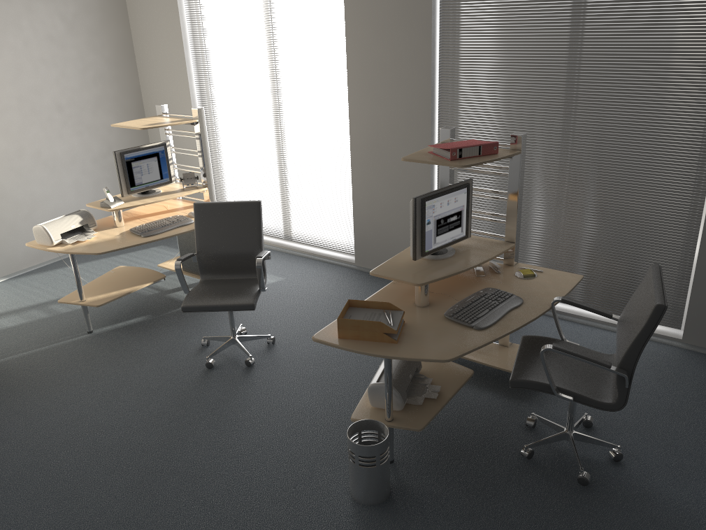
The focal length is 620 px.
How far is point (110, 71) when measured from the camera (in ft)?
21.2

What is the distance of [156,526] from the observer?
3.03m

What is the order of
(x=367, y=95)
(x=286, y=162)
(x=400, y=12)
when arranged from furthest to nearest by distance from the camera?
1. (x=286, y=162)
2. (x=367, y=95)
3. (x=400, y=12)

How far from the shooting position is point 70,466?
346 centimetres

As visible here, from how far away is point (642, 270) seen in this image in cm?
441

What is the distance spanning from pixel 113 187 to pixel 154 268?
1.31m

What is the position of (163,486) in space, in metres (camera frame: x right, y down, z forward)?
(-1.00, 1.17, 3.28)

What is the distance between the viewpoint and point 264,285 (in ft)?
13.8

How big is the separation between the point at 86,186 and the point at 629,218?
5226 millimetres

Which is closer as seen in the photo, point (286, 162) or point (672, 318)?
point (672, 318)

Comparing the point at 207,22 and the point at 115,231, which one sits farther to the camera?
the point at 207,22

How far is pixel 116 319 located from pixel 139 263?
4.04 ft

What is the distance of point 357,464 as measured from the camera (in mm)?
3019

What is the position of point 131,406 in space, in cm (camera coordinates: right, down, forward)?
(-142, 90, 396)

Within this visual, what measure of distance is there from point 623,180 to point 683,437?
1743 mm

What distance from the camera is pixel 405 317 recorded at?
3.37 meters

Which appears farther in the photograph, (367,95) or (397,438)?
(367,95)

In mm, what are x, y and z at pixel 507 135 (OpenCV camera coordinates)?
(1155, -966, 4645)

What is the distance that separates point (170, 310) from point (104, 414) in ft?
4.67

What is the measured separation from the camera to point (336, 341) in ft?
10.4

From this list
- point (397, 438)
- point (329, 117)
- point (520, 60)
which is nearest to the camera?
point (397, 438)

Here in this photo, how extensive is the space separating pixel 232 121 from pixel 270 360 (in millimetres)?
2893

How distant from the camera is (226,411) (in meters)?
3.87
